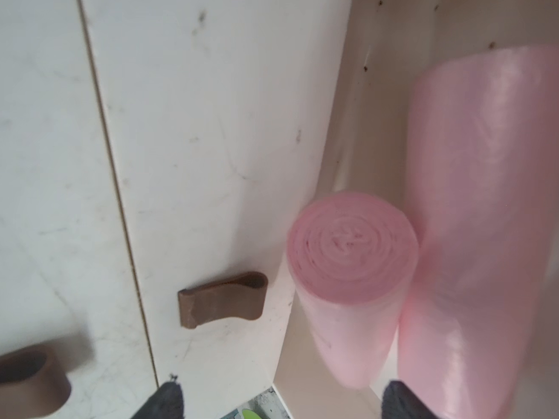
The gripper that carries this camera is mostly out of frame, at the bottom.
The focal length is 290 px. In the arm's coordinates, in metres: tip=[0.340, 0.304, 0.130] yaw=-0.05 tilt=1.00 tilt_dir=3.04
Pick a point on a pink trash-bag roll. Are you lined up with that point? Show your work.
Pink trash-bag roll: pixel (495, 105)
Spot straight below the gripper: (404, 322)
Gap right in the picture ≈ 0.010 m
Gap up in the picture ≈ 0.084 m
Picture right, in the arm's axes = (cos(yaw), sin(yaw)) = (cos(-0.05), sin(-0.05)) = (0.999, -0.050)
Picture up, in the arm's axes = (-sin(yaw), cos(yaw)) = (0.050, 0.999)
Move = gap right × picture right + gap up × picture up = 0.010 × (0.999, -0.050) + 0.084 × (0.050, 0.999) = (0.014, 0.083) m
Goal = tip + move = (0.340, 0.304) + (0.014, 0.083) = (0.354, 0.387) m
Distance to move = √(0.014² + 0.083²) = 0.084 m
Lined up (within 0.02 m)? 0.084 ≥ 0.02, so no
